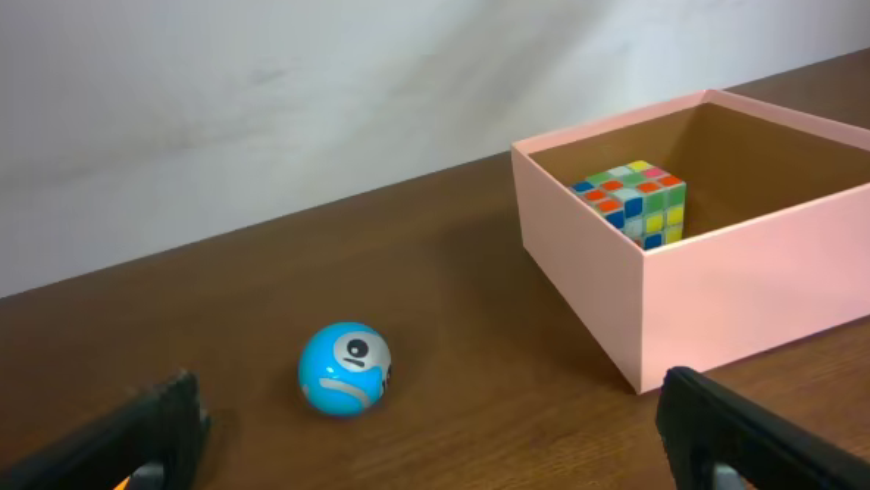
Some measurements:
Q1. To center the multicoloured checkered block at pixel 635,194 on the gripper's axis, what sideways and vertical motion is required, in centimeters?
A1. 15.3 cm to the right / 6.7 cm down

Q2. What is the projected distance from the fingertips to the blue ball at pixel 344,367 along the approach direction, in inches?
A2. around 5.8 in

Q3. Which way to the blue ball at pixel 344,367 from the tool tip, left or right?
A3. left

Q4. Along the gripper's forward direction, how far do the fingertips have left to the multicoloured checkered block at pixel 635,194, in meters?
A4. around 0.270 m

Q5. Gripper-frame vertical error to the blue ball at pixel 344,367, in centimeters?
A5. 12.8 cm down

